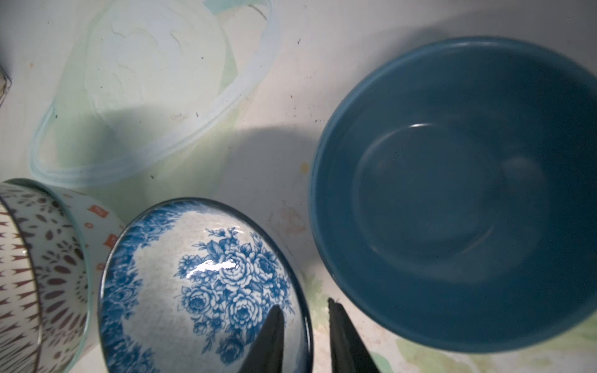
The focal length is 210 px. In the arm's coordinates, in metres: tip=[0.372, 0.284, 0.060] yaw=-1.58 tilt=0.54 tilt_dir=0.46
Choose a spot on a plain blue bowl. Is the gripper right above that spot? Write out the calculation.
Plain blue bowl: at (452, 198)
Spot straight below the gripper: (300, 310)
Offset right in the picture: about 0.076 m
Offset up in the picture: about 0.049 m
Picture right, in the arm's axes = (cos(yaw), sin(yaw)) = (cos(-1.58), sin(-1.58)) = (-0.009, -1.000)
Picture up, in the arm's axes = (-sin(yaw), cos(yaw)) = (1.000, -0.009)
Move = offset right * picture right + offset up * picture up = 0.076 * (-0.009, -1.000) + 0.049 * (1.000, -0.009) = (0.048, -0.076) m
Target = tip + move = (0.372, 0.284) + (0.048, -0.076) = (0.420, 0.208) m
Distance to move = sqrt(0.048^2 + (-0.076)^2) = 0.090 m
Lined up (within 0.02 m)? 0.090 >= 0.02, so no
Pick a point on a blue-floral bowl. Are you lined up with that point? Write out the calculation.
Blue-floral bowl: at (197, 273)
Spot straight below the gripper: (300, 310)
Offset right in the picture: about -0.068 m
Offset up in the picture: about 0.004 m
Picture right, in the arm's axes = (cos(yaw), sin(yaw)) = (cos(-1.58), sin(-1.58)) = (-0.009, -1.000)
Picture up, in the arm's axes = (-sin(yaw), cos(yaw)) = (1.000, -0.009)
Move = offset right * picture right + offset up * picture up = -0.068 * (-0.009, -1.000) + 0.004 * (1.000, -0.009) = (0.005, 0.068) m
Target = tip + move = (0.372, 0.284) + (0.005, 0.068) = (0.377, 0.352) m
Distance to move = sqrt(0.005^2 + 0.068^2) = 0.068 m
Lined up (within 0.02 m)? 0.068 >= 0.02, so no
